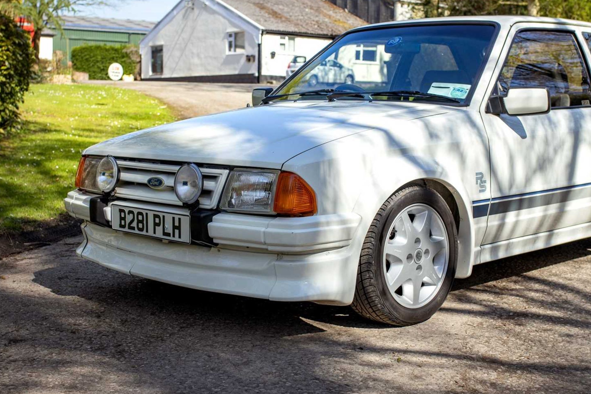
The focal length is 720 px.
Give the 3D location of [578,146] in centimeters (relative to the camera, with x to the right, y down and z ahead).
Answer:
(178, -32, 453)

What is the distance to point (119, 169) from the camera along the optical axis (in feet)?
12.7

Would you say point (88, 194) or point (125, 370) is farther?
point (88, 194)

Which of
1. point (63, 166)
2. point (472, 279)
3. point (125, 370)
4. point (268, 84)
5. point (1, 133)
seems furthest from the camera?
point (268, 84)

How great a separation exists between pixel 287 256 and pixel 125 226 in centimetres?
96

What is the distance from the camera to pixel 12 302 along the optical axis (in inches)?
162

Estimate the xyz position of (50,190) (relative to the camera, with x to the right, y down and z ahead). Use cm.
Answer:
(-257, -7, 751)

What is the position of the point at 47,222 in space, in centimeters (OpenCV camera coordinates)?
(-222, 22, 638)

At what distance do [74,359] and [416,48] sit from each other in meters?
2.87

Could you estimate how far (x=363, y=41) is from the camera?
16.7 ft

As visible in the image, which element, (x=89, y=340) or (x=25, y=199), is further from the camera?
(x=25, y=199)

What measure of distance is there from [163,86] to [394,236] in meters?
25.3

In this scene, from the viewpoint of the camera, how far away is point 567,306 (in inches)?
165

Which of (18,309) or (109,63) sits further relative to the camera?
(109,63)

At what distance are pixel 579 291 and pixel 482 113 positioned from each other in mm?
1364

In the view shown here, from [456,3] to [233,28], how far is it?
17.7 metres

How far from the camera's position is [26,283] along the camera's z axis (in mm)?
4522

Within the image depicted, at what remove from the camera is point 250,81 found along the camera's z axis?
37216 mm

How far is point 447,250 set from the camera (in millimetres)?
3842

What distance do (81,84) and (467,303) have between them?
2673cm

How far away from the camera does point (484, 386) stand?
296cm

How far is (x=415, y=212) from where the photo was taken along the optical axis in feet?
12.1

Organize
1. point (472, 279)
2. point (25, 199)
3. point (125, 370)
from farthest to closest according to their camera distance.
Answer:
point (25, 199) → point (472, 279) → point (125, 370)
